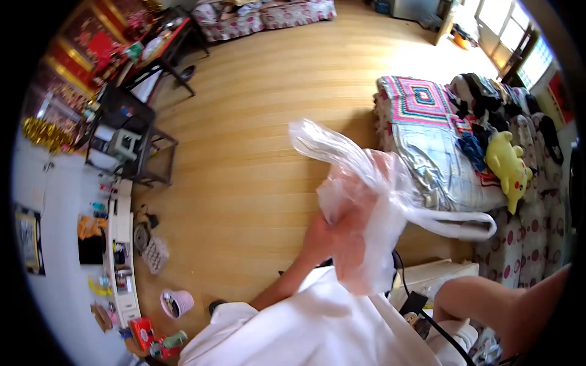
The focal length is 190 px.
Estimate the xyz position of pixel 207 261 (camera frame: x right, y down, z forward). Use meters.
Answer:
(-0.816, 0.688, 1.460)

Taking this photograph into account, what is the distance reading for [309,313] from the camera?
274 mm

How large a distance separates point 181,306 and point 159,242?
76.1cm

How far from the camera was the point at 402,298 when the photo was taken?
0.75 m

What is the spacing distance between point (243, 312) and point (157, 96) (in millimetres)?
3043

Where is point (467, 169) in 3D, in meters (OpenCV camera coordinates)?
(1.114, -0.108, 0.846)

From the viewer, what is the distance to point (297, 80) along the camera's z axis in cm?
176.2

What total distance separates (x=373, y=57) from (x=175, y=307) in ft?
10.95

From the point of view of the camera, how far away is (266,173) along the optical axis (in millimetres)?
1579

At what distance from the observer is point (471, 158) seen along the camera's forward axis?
84.2cm

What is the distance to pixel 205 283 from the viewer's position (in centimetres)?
145.5

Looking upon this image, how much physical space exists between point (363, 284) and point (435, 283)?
32.10 inches

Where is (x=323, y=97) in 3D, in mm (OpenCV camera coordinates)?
(258, -871, 1706)

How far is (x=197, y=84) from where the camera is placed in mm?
1934

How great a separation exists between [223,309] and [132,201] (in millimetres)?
2579

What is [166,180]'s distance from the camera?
1.68 m

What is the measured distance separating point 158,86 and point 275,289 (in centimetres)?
335.5

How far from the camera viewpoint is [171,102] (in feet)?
6.38
